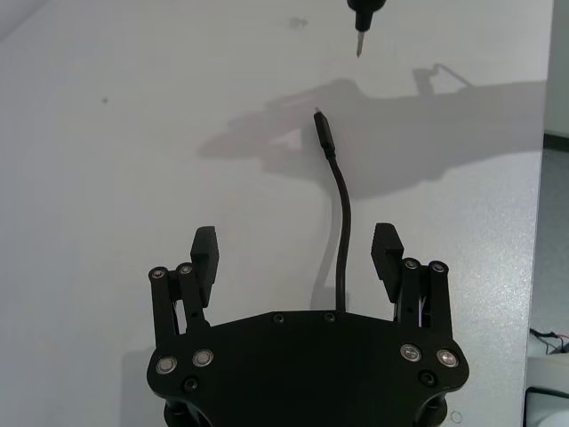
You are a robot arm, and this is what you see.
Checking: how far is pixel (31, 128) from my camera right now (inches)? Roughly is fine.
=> 13 inches
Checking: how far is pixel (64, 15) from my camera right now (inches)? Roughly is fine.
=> 17 inches
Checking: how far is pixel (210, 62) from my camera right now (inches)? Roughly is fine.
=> 14 inches
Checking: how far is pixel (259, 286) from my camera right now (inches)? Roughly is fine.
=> 9 inches
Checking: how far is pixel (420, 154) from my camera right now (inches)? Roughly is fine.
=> 11 inches
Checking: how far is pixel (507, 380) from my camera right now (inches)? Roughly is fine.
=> 8 inches
